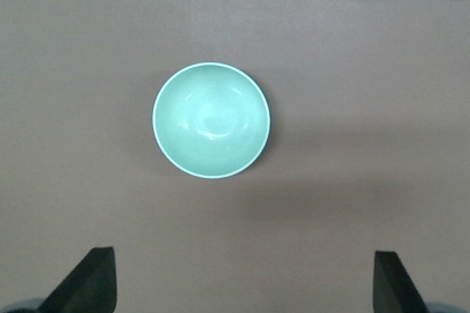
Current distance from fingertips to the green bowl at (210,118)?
39.6 centimetres
